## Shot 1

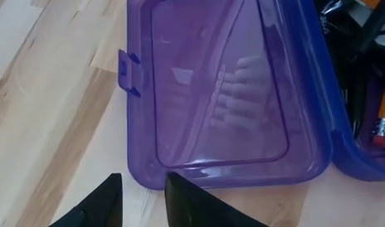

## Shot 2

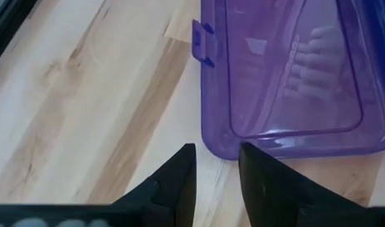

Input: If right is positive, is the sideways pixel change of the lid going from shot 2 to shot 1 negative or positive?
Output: negative
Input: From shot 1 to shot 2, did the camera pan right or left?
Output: left
